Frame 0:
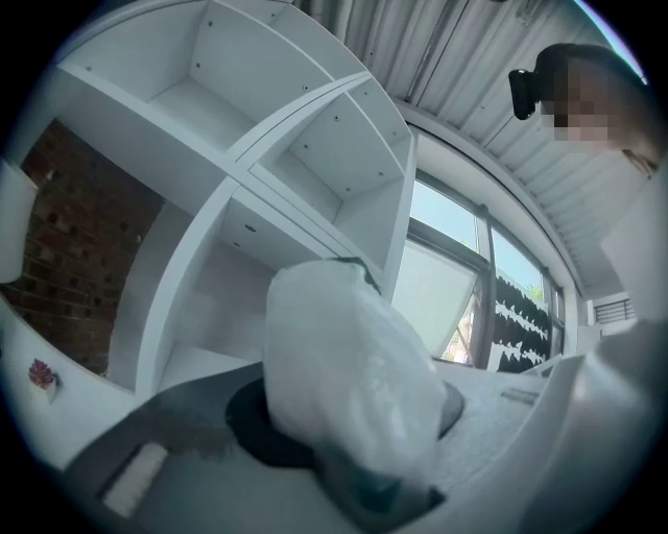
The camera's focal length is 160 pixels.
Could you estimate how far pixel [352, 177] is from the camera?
43.2 centimetres
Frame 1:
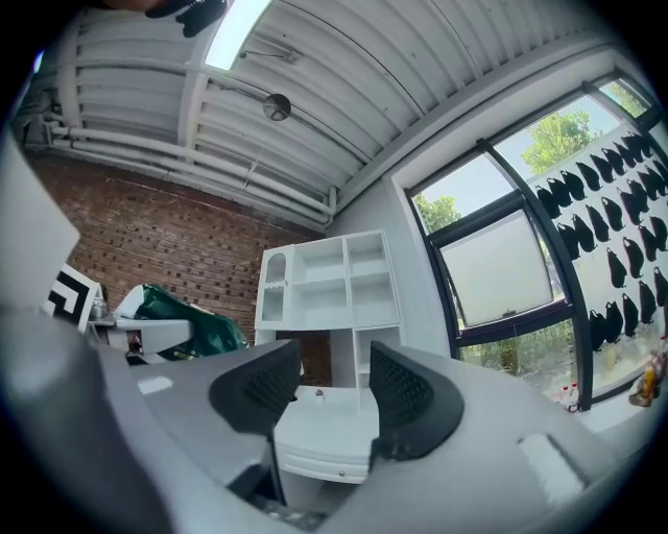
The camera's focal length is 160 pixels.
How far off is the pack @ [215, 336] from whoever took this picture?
14.3 centimetres
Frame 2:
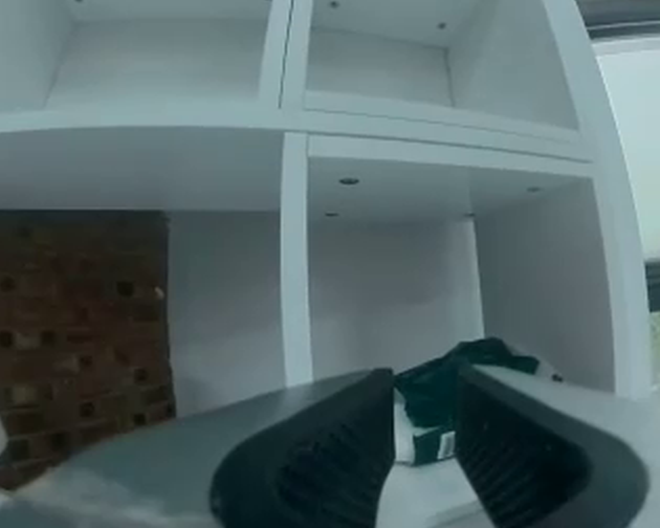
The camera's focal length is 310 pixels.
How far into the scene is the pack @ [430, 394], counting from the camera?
26.9 centimetres
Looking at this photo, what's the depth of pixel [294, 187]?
18.5 centimetres
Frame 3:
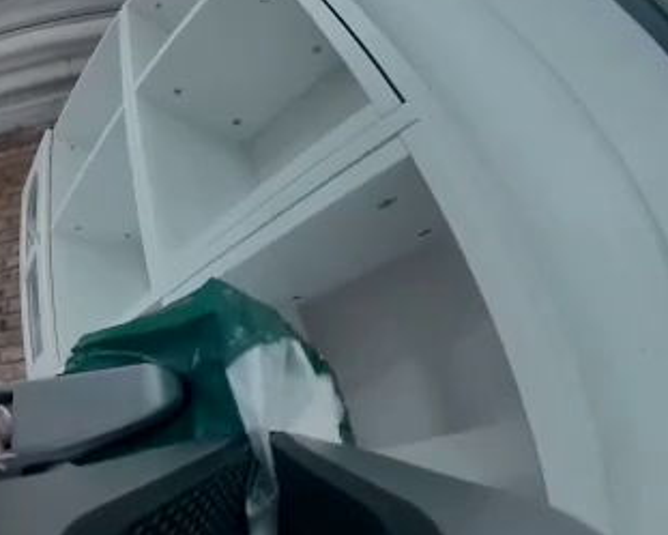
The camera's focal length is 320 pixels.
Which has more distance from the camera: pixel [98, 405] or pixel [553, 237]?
Pixel [553, 237]
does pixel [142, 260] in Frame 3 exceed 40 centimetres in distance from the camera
Yes
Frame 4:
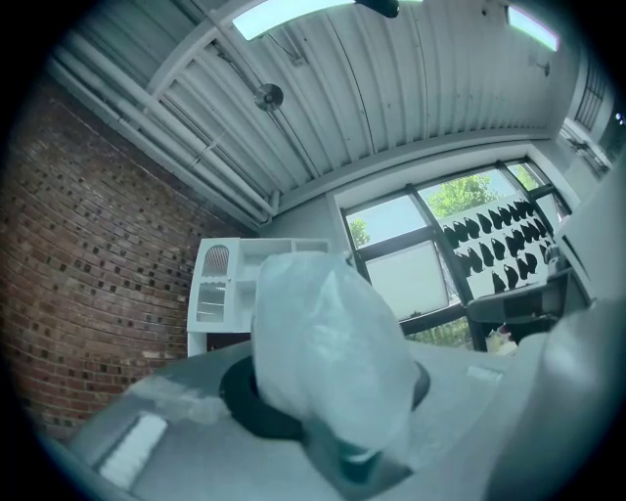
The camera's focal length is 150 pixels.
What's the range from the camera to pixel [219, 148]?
119.2 centimetres
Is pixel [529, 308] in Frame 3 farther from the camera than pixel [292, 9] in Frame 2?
No
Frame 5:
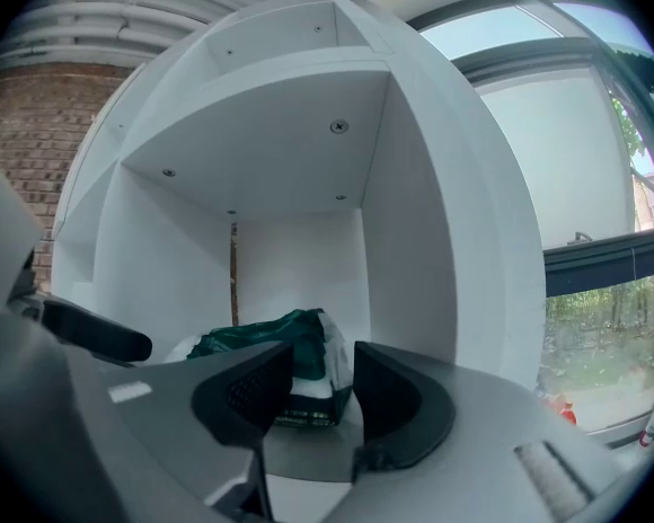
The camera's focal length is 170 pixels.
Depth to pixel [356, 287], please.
31.2 centimetres
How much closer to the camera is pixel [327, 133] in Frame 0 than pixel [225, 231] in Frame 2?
45.6 centimetres
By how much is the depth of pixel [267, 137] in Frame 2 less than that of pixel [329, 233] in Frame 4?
130.1 centimetres
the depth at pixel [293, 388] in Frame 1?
8.1 centimetres
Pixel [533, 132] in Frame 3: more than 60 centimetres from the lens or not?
No
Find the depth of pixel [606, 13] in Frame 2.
49.2 centimetres
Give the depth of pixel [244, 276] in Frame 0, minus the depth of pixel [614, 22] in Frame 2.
-17.6 centimetres
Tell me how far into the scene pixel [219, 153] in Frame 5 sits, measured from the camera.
12.8 centimetres
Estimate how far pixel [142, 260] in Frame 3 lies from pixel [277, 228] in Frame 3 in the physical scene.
66.4 centimetres
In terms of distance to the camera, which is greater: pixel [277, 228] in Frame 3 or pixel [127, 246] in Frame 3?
Pixel [127, 246] in Frame 3
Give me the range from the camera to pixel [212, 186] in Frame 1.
122.9 centimetres
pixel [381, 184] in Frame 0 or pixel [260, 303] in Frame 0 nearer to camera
Pixel [260, 303] in Frame 0
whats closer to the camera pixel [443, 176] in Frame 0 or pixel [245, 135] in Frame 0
Pixel [245, 135] in Frame 0
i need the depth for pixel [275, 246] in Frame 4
114.2 centimetres
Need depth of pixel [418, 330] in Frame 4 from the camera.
109.6 centimetres
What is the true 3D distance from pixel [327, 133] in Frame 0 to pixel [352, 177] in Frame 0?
14.4 centimetres
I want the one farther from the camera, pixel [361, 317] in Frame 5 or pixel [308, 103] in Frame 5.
Pixel [361, 317] in Frame 5
